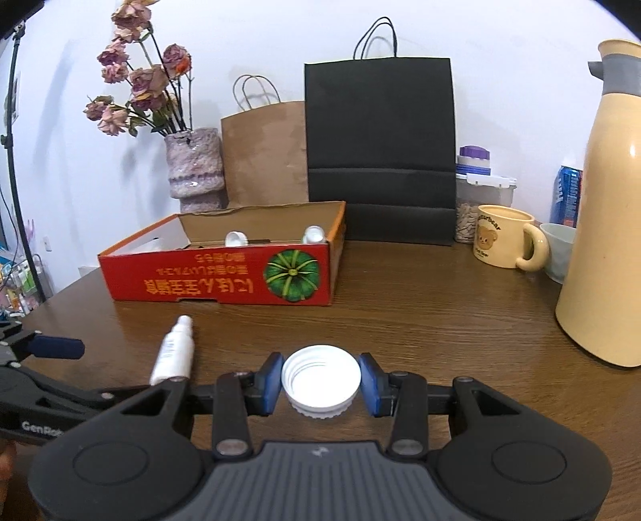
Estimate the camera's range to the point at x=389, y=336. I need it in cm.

~26.6cm

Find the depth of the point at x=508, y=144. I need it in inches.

~18.0in

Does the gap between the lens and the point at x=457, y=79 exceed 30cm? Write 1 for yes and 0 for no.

1

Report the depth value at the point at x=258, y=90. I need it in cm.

~54.6cm

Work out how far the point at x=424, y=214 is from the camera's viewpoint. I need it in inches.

~18.3in

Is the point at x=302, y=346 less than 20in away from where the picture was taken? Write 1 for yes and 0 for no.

1

